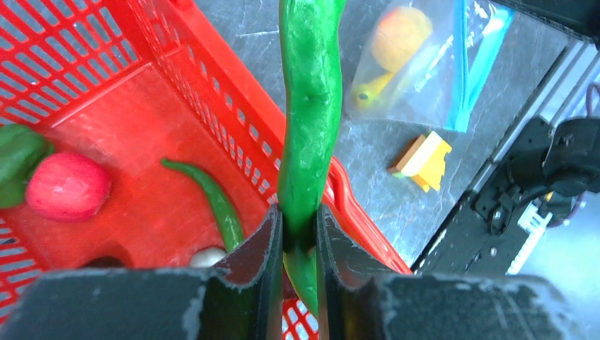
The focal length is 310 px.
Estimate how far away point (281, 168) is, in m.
0.12
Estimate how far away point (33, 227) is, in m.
0.37
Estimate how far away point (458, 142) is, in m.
0.47
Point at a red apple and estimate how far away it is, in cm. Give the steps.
Location: (66, 185)
Endpoints: (51, 219), (87, 157)
Apparent size = sqrt((87 - 51)**2 + (219 - 157)**2) = 72 px
Physical size ~ 7.3 cm
Depth = focal length * physical size / apparent size = 310 * 7.3 / 72 = 31.4 cm
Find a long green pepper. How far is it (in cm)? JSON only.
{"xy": [310, 106], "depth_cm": 11.3}
